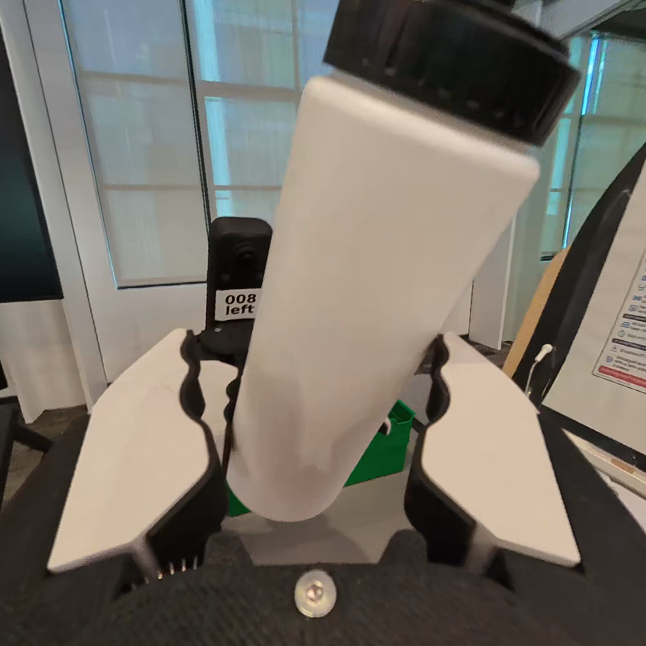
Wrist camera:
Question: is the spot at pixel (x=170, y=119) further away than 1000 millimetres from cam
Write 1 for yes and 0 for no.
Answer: 1

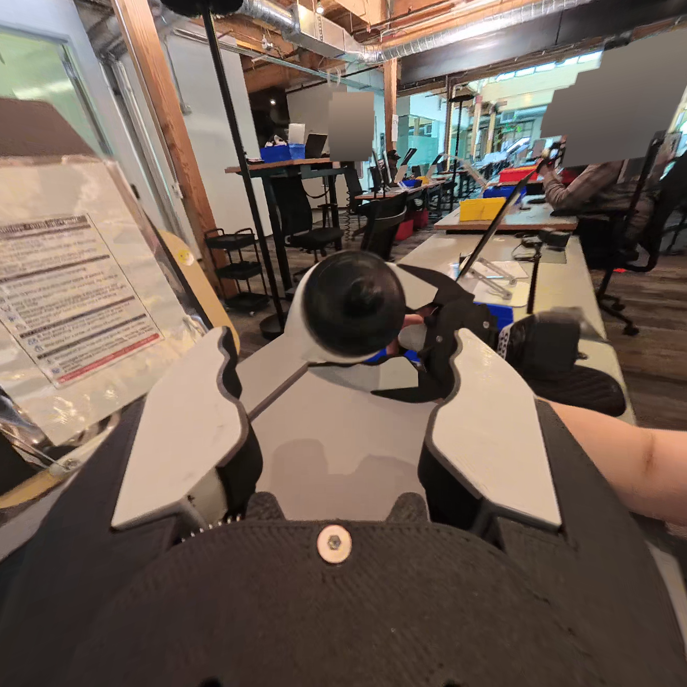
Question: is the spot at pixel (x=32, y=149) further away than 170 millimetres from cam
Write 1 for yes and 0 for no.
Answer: 1

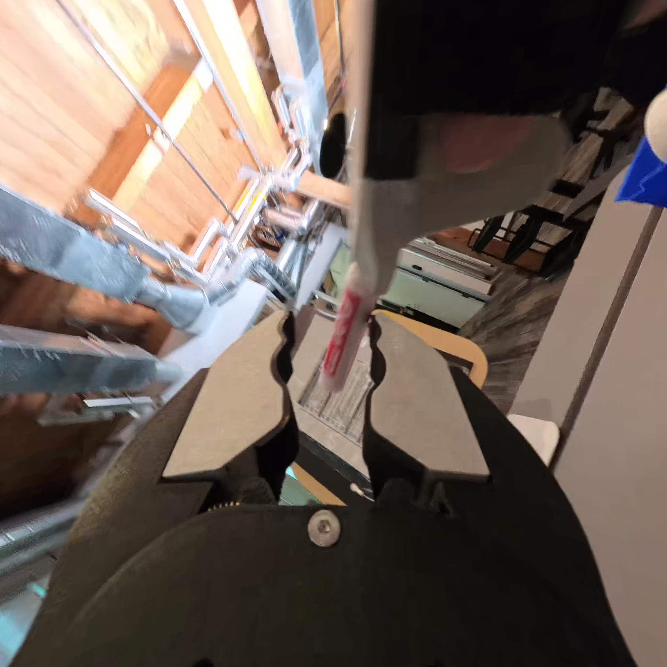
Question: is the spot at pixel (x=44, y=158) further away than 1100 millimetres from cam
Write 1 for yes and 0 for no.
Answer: 1

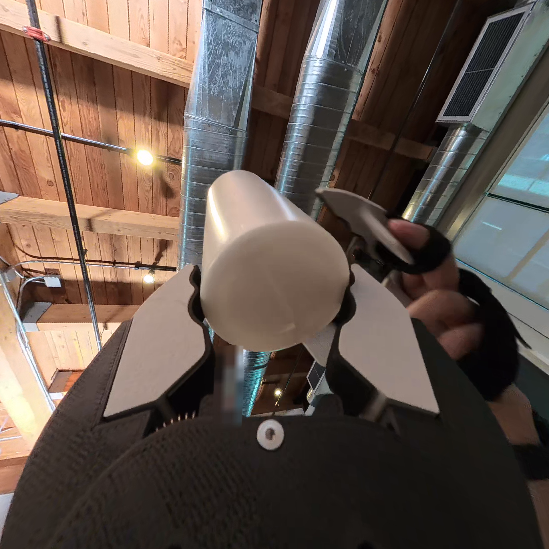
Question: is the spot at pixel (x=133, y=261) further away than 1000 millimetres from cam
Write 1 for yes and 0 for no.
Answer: 1

